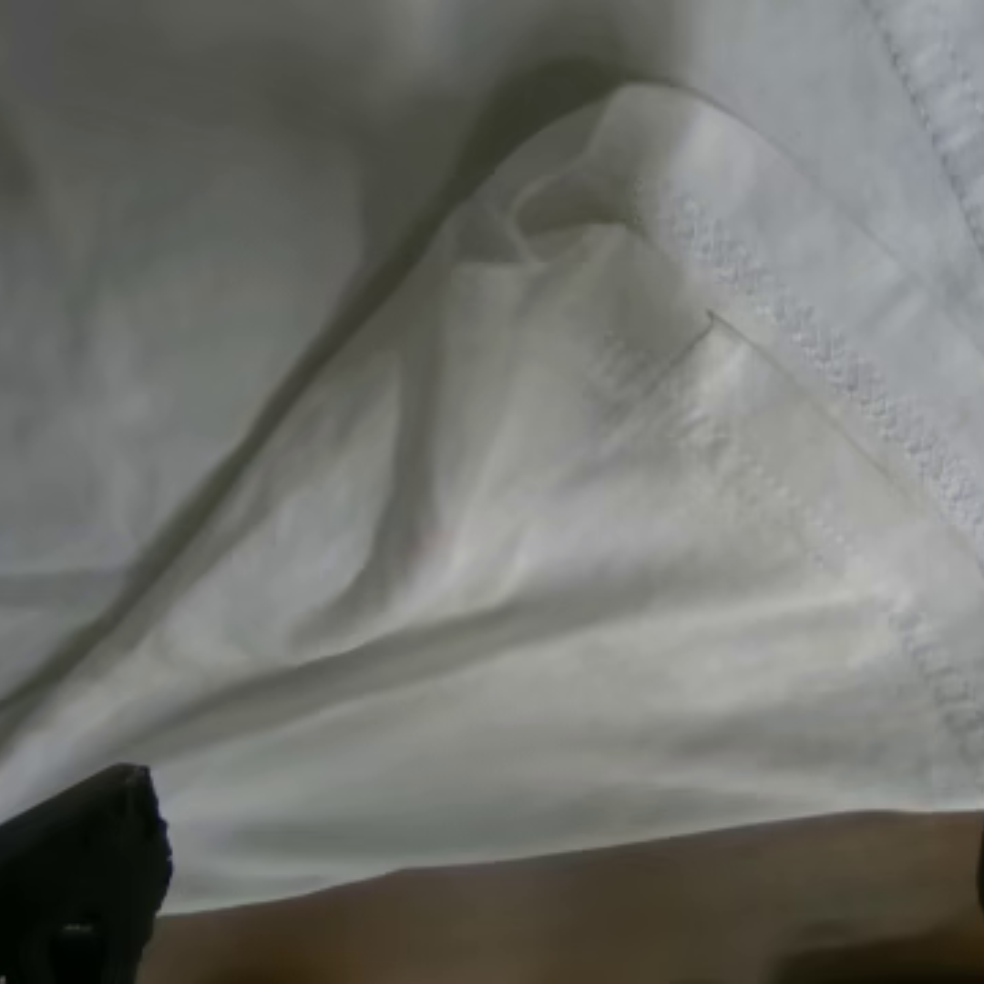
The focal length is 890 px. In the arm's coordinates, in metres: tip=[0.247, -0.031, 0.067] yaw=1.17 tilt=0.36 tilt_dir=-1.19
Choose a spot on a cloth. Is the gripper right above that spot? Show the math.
Cloth: at (701, 537)
Where the gripper would land: (689, 428)
Error right in the picture ≈ 0.004 m
Error up in the picture ≈ -0.023 m
Picture right, in the arm's axes = (cos(yaw), sin(yaw)) = (cos(1.17), sin(1.17)) = (0.390, 0.921)
Picture up, in the arm's axes = (-sin(yaw), cos(yaw)) = (-0.921, 0.390)
Move = error right × picture right + error up × picture up = 0.004 × (0.390, 0.921) + (-0.023) × (-0.921, 0.390) = (0.023, -0.005) m
Target = tip + move = (0.247, -0.031) + (0.023, -0.005) = (0.270, -0.036) m
Length of the move = √(0.023² + (-0.005)²) = 0.024 m
Lined up (within 0.02 m)? 0.024 ≥ 0.02, so no
